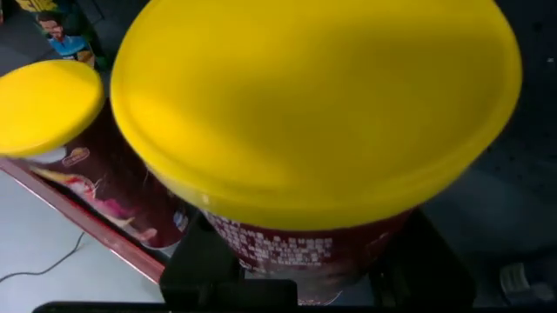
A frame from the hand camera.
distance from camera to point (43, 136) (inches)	5.8
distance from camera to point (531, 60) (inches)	10.0
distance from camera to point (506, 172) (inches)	13.9
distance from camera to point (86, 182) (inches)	7.0
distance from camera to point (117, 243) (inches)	13.5
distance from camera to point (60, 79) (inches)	6.6
